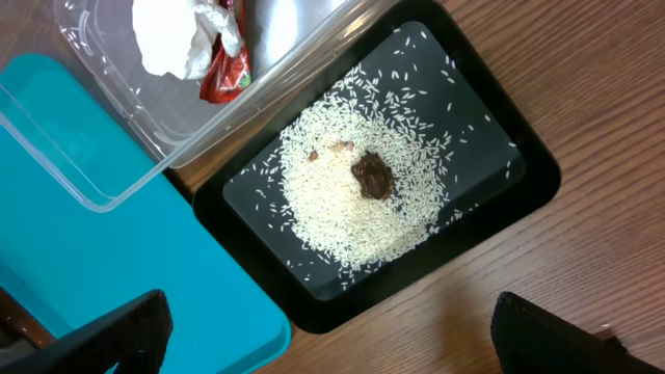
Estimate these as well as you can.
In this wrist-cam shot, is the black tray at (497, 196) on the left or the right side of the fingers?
right

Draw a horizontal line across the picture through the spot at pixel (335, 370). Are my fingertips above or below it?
above

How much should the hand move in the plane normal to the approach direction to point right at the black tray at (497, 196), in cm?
15 cm right; 6 cm down

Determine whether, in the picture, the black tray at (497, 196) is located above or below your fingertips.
above

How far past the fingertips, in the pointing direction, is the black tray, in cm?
20 cm

